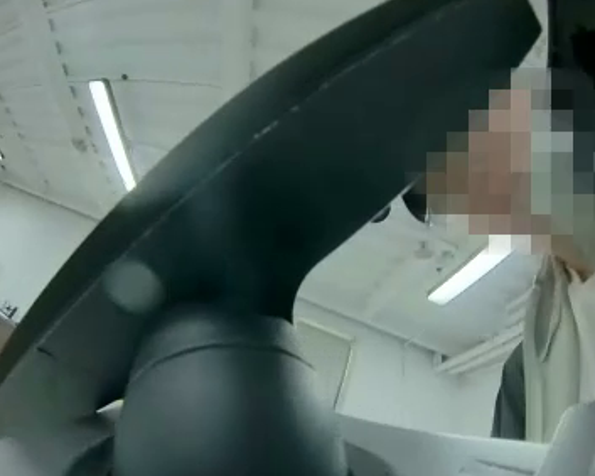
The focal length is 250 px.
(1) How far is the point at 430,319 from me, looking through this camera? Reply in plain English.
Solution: Relative to the camera, the point at 430,319 sits at a depth of 2.941 m.
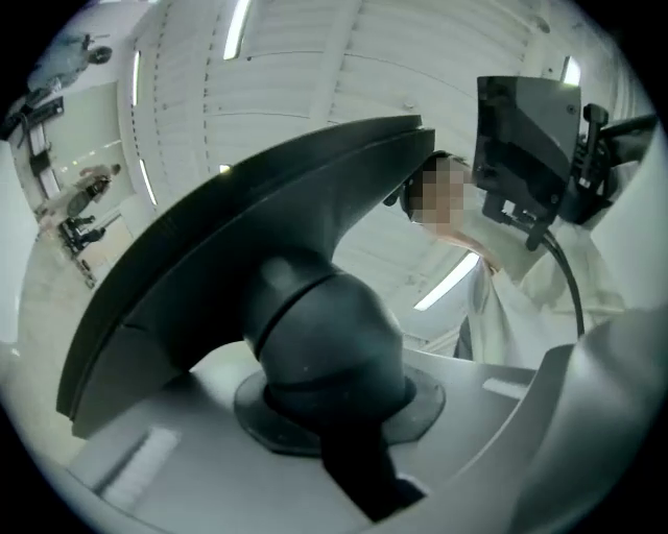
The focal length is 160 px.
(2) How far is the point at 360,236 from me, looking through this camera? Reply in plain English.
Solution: Relative to the camera, the point at 360,236 sits at a depth of 2.067 m.
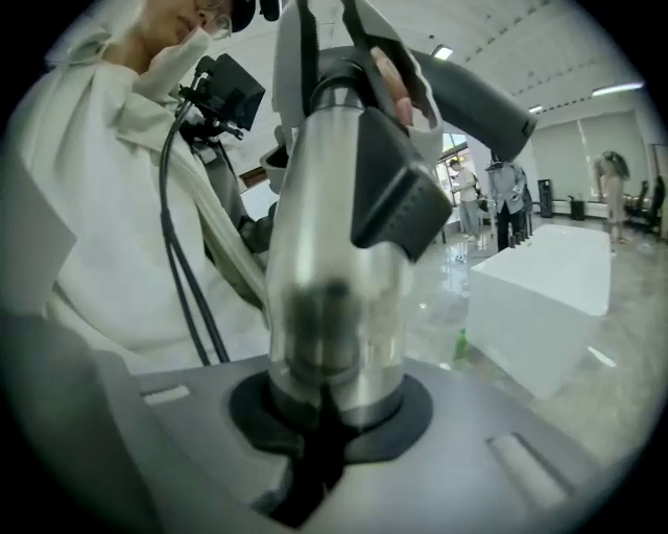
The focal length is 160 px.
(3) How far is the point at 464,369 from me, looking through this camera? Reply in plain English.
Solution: Relative to the camera, the point at 464,369 sits at a depth of 0.692 m.
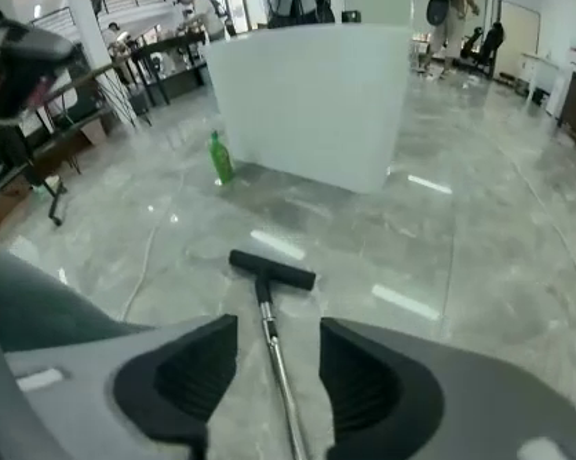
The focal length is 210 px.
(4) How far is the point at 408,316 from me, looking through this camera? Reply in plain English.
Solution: Relative to the camera, the point at 408,316 sits at a depth of 0.504 m.
